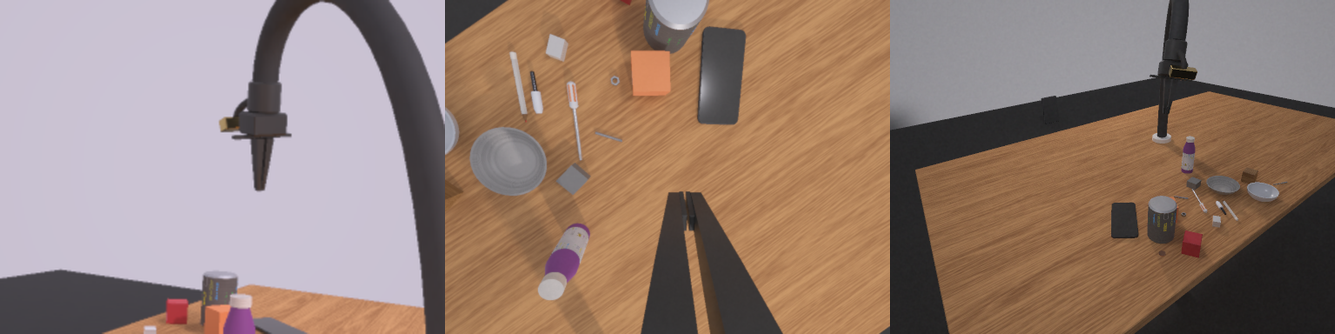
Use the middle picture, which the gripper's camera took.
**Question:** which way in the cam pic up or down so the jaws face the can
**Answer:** Go up to aim at the can.

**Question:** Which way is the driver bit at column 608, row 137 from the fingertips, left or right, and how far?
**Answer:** Something like 0.11 meters left.

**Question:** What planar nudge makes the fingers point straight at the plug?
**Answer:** 0.21 meters left and 0.02 meters up, roughly.

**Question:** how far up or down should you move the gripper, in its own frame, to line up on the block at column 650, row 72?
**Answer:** Go 0.06 meters up.

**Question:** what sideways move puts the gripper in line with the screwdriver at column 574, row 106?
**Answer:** Close to 0.15 meters left.

